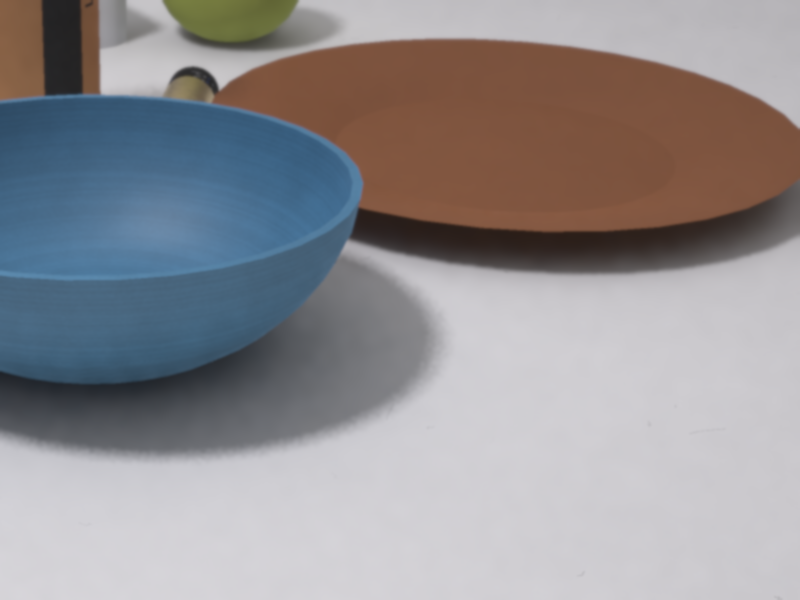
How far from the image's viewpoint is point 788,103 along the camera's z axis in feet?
2.62

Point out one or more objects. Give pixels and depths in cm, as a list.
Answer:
- plate (530,132): 73.0 cm

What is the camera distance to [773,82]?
0.83 meters

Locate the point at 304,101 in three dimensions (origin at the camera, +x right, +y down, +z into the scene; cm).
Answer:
(-3.9, -8.1, 73.2)

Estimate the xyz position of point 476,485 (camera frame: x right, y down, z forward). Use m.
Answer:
(0.020, 0.049, 0.472)

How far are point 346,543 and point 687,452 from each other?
0.11 metres

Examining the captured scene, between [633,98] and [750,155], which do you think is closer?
[750,155]

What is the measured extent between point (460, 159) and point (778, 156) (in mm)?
121

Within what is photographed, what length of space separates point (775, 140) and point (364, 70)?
0.588 ft

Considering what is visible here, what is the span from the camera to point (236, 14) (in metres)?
0.81

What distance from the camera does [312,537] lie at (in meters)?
0.45

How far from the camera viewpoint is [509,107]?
2.492 feet

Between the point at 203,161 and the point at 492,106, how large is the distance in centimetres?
20.0

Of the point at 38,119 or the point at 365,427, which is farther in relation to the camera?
the point at 38,119

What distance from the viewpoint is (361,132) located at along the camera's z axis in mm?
720

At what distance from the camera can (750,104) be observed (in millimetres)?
740

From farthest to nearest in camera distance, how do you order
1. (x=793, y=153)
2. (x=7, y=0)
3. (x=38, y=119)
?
1. (x=793, y=153)
2. (x=7, y=0)
3. (x=38, y=119)

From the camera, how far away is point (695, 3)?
0.95 meters
